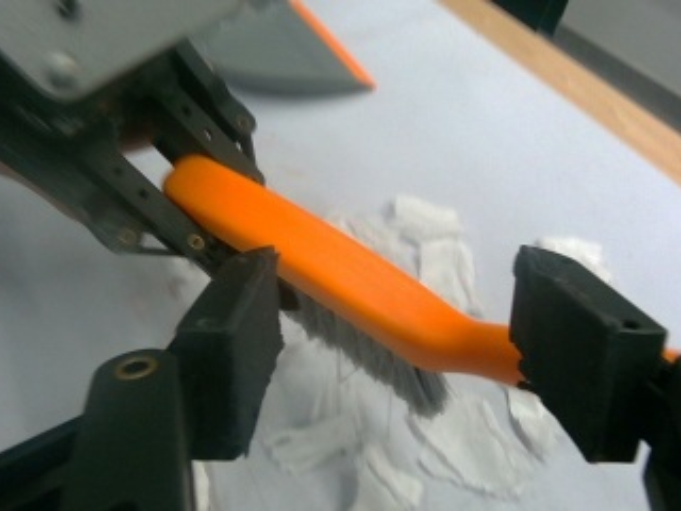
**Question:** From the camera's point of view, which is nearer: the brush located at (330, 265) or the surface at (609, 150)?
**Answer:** The brush located at (330, 265) is nearer the lens.

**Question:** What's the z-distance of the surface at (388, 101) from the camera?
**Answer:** Around 16.2 inches.

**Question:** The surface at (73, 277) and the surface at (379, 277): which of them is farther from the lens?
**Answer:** My answer is the surface at (73, 277).

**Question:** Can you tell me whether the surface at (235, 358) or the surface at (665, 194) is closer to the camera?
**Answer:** The surface at (235, 358), I think.

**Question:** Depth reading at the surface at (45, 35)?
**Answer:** Approximately 3.9 inches.

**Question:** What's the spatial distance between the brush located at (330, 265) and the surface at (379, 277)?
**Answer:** It comes to 0.6 inches.

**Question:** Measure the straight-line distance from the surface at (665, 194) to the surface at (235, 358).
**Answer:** Straight line: 16.0 inches.

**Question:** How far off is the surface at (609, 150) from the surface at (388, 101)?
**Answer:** I get 7.7 inches.

